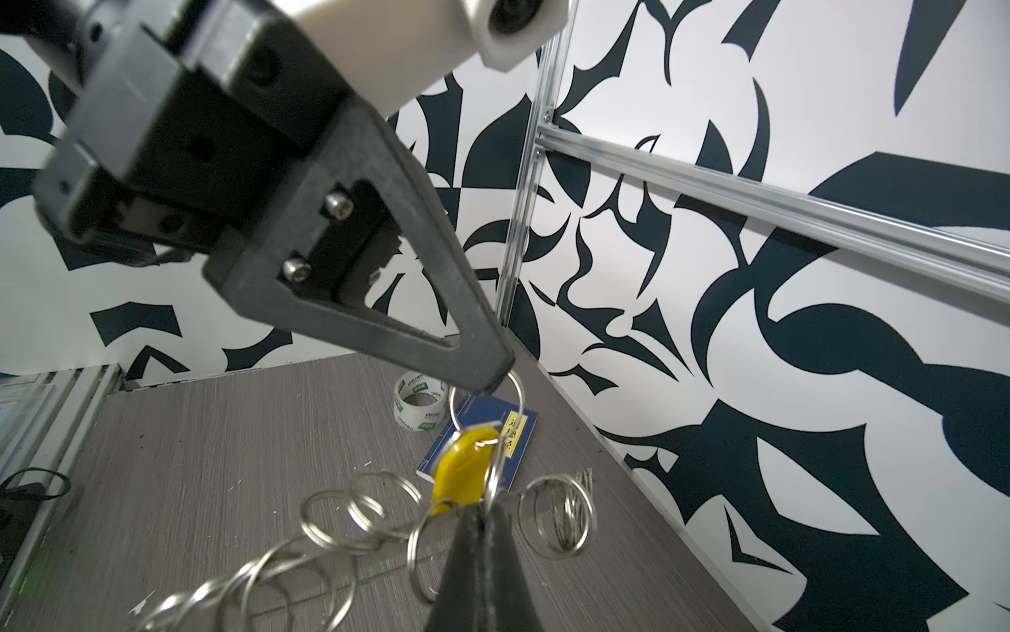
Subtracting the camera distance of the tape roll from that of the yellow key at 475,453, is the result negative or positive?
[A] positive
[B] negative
B
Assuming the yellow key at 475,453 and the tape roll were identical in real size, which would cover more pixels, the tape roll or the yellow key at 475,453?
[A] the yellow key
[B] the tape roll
A
